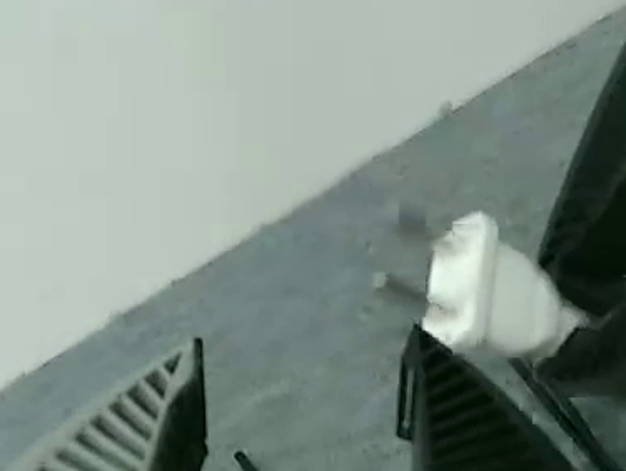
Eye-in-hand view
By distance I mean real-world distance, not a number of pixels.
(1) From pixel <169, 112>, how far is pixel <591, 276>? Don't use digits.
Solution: Forty-one centimetres
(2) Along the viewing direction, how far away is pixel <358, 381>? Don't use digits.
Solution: Forty centimetres
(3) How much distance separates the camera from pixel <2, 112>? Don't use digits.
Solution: Forty-six centimetres
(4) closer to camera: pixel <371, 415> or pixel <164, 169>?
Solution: Pixel <371, 415>
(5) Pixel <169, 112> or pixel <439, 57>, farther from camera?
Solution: Pixel <439, 57>
